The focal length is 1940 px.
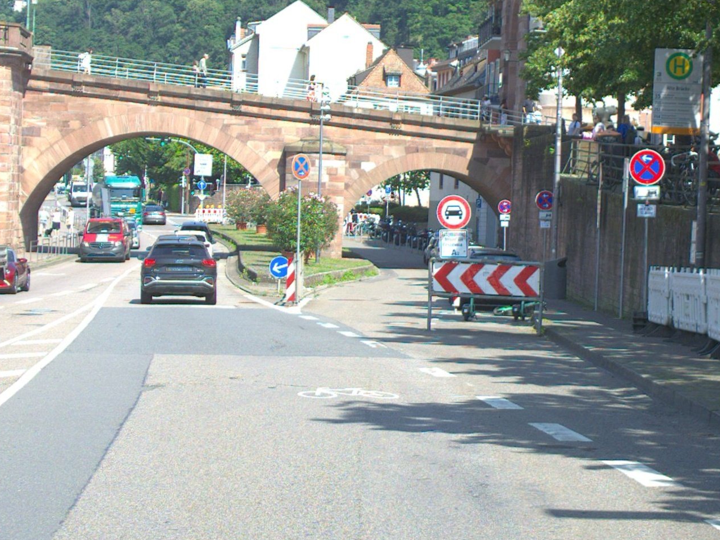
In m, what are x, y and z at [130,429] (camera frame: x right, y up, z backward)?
(-1.76, -1.21, -14.87)

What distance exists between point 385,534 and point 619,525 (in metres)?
1.29

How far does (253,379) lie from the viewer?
19926mm

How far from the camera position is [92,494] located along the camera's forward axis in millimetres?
11181

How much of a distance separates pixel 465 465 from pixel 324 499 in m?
1.96

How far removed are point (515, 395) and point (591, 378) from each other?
2969mm

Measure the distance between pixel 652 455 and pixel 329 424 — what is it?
3010 millimetres

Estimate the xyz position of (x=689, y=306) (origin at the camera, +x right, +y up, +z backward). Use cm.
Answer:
(507, -55, -3005)

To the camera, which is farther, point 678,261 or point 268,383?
point 678,261

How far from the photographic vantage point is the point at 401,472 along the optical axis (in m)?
12.3

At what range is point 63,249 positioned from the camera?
259 feet

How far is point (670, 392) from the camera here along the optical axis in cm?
1948

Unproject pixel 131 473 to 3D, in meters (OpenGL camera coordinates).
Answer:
(-1.43, -1.27, -12.15)

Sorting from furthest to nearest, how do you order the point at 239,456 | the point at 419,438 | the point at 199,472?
the point at 419,438, the point at 239,456, the point at 199,472

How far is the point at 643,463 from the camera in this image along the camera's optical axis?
1297 centimetres

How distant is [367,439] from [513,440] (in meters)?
1.08

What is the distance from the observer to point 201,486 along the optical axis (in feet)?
37.7

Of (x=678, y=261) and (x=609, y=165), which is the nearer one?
(x=678, y=261)

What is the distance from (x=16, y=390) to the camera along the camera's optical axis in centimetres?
1806

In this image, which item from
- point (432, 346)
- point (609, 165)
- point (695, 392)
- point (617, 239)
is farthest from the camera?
point (609, 165)

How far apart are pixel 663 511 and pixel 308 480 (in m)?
2.36

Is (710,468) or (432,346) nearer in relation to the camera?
(710,468)

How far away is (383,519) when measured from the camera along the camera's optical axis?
10.3 m
